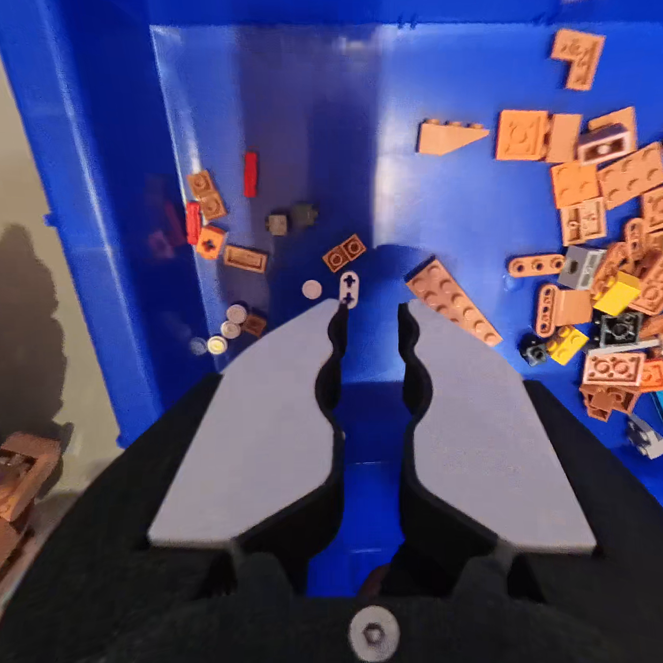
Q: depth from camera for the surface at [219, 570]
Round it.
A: 6 centimeters
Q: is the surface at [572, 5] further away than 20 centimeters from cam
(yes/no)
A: No
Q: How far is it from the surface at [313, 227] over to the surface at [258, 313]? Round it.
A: 4 centimeters
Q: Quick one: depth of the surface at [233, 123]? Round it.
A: 16 centimeters
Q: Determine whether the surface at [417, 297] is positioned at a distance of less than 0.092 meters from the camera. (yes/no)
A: No
